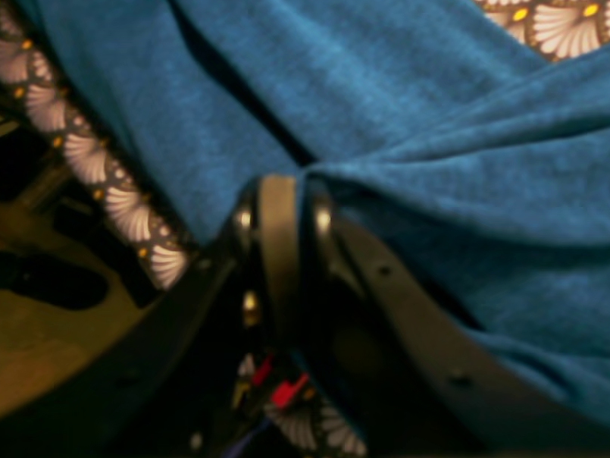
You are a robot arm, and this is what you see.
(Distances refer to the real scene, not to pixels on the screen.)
Input: how far is it point [180, 360] to point [282, 94]
A rough figure will do. Say it as you would aloud.
Output: six inches
Input: How far is point [282, 94] from me, looking through this camera? A rough figure will do. Say it as you would aloud.
Output: seven inches
Input: Judging by depth only, is point [180, 360] nearer to the viewer than point [125, 31]? (Y/N)
Output: Y
Input: What's the as-the-crow-flies distance from point [102, 331] to point [125, 31]? A rough figure will do. Say it as you would aloud.
Output: thirty-seven inches
Input: Along the viewing direction, how far away is point [102, 331]? A rough figure will do. Say it as you would aloud.
Output: thirty-nine inches
Input: Guess how far point [410, 31] is from the lens. A rough figure will do. Say it as you would aloud.
Output: seven inches
